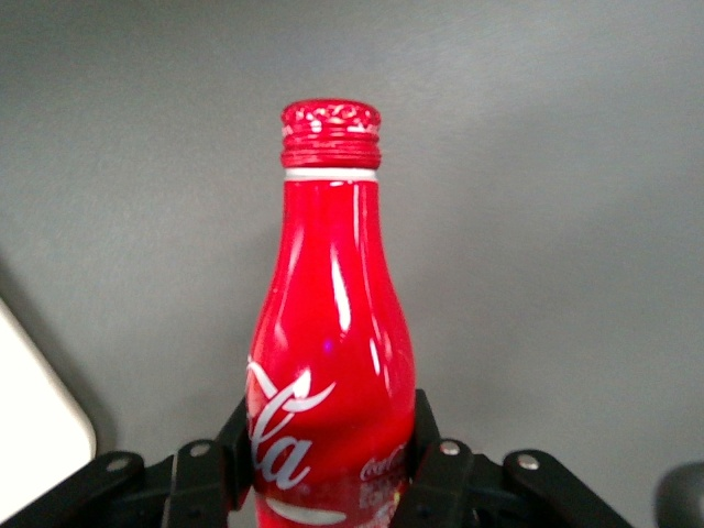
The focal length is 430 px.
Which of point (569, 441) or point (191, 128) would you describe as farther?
point (569, 441)

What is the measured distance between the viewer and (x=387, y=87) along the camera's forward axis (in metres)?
0.244

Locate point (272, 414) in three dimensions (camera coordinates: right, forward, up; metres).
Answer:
(-0.022, 0.107, -0.038)

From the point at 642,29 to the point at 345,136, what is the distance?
247 mm

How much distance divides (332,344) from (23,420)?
0.271 metres

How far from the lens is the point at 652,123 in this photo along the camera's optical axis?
0.256 metres

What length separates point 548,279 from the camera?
0.268m

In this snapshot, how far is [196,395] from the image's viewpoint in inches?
10.53

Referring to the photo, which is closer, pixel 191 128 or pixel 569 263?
pixel 191 128

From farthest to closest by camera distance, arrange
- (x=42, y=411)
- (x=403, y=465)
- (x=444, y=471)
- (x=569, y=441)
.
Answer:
(x=569, y=441) > (x=42, y=411) > (x=403, y=465) > (x=444, y=471)

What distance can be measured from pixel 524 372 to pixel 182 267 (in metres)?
0.227

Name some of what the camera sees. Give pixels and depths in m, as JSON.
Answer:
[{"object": "tray", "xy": [33, 441], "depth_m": 0.266}, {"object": "coke bottle", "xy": [331, 352], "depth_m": 0.103}]

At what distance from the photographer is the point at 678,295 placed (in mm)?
274

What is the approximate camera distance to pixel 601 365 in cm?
27.9

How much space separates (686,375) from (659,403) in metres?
0.026

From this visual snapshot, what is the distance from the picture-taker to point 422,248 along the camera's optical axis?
0.260 m

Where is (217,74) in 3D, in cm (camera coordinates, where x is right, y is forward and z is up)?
(-7.9, 23.8, 10.7)

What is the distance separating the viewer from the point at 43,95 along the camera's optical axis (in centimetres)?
23.4
